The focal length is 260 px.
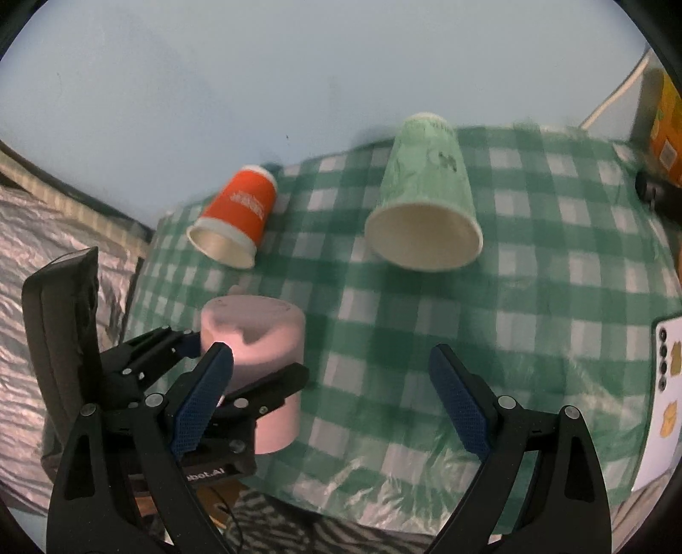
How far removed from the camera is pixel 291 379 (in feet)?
0.465

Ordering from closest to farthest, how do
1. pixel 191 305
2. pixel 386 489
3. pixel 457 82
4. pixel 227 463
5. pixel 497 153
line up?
pixel 227 463 → pixel 386 489 → pixel 457 82 → pixel 497 153 → pixel 191 305

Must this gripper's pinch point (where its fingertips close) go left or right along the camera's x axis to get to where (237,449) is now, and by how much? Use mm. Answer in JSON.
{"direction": "left", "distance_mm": 42}

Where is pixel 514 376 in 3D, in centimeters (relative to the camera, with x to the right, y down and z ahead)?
(13.6, 7.3, 15.0)

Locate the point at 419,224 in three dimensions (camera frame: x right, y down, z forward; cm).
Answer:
(7.6, -4.5, 21.6)

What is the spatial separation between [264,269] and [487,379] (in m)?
0.250

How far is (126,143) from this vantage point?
0.961 ft

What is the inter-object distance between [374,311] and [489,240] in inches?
4.68

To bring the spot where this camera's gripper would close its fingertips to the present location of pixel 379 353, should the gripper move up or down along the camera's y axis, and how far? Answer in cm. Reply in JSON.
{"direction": "down", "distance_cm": 2.5}

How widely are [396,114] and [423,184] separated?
155mm

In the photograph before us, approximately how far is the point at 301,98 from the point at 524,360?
0.326 metres

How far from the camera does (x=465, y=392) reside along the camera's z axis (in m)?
0.077

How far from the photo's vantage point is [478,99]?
0.195m

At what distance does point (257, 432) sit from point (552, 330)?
221mm

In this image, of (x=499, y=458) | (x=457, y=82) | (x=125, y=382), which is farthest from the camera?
(x=457, y=82)

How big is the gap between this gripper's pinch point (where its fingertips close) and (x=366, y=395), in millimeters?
94

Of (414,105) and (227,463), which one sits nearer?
(227,463)

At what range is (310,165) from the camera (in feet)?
1.075

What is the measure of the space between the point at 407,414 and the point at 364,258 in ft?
0.471

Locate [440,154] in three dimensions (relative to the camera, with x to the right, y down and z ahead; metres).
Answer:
(0.079, -0.089, 0.165)

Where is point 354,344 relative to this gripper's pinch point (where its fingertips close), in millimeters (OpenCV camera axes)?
(19, 20, 89)

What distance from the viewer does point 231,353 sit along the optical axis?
4.42 inches

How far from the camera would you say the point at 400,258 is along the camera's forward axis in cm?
21.3

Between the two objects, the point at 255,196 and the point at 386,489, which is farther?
the point at 255,196

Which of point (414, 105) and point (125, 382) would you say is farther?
point (414, 105)

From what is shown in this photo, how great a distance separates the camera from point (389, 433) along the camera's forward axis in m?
0.177

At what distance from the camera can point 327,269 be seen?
25.7 centimetres
